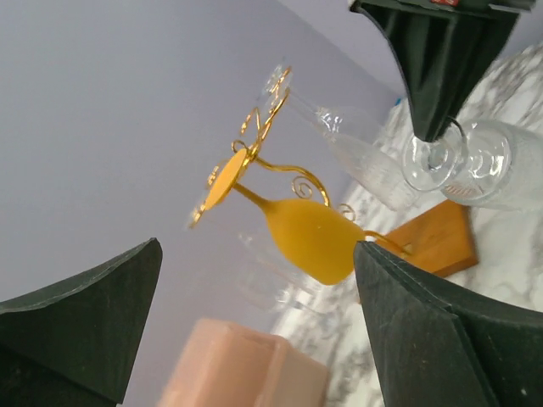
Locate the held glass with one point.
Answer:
(475, 162)

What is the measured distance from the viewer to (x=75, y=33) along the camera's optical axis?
685 millimetres

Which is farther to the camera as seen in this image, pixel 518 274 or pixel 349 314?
pixel 349 314

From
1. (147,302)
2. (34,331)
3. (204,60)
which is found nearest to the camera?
(34,331)

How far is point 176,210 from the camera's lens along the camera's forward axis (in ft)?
2.51

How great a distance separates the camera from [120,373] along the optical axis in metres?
0.11

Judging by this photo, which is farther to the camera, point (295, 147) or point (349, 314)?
point (295, 147)

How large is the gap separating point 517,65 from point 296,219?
19.68 inches

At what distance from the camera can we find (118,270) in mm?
107

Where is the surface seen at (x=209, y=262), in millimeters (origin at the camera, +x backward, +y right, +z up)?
(-793, -152, -131)

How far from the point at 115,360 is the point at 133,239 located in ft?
2.26

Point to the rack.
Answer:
(255, 144)

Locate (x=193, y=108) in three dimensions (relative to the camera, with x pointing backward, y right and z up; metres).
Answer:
(-0.765, -0.186, 0.228)

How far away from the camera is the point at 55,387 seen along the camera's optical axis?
76 millimetres

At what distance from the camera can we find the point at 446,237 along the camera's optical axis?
1.547 ft

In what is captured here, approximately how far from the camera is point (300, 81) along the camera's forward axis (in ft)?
2.76

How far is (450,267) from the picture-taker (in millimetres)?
448

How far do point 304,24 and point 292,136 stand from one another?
0.943ft

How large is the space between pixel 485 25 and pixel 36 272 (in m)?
0.83
